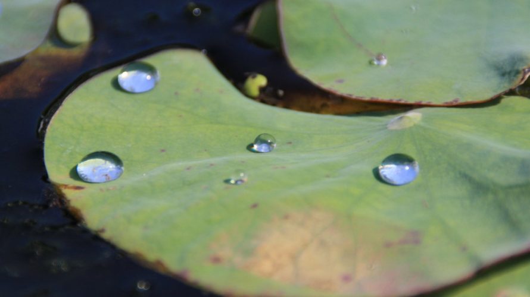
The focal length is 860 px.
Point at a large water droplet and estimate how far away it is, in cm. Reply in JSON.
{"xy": [100, 167], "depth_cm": 17.5}
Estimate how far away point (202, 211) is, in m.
0.161
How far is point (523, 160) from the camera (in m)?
0.164
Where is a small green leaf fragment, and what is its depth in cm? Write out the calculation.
Pixel: (74, 24)
Endpoints: (68, 4), (80, 43)
Span in the image = sqrt((80 - 68)^2 + (43 - 4)^2) = 41 px
Actual span: about 1.1 cm
Depth = focal length * actual span / span in the image = 860 * 1.1 / 41 = 23.1 cm
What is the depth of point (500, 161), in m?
0.165
